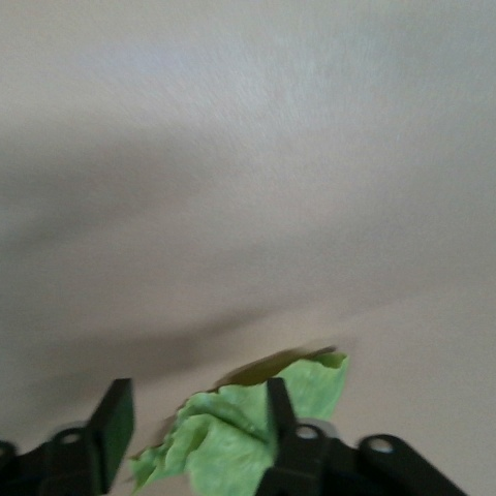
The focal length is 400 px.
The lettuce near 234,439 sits 8.4 centimetres from the gripper's fingertips.
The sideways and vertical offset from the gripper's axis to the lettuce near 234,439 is 1.6 centimetres to the right and 5.7 centimetres down.
